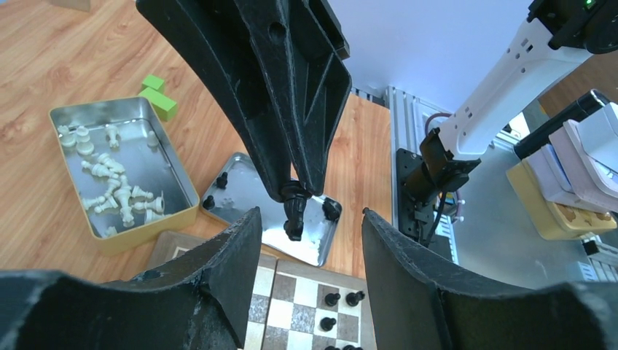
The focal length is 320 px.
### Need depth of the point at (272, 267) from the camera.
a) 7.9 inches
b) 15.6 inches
b

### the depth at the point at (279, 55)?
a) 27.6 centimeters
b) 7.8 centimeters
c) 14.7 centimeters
c

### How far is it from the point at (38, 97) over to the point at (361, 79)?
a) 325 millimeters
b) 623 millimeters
b

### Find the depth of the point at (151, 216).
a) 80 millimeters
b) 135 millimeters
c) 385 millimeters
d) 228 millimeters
c

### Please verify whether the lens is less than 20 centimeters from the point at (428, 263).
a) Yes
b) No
a

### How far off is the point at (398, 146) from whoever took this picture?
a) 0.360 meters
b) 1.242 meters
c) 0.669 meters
c

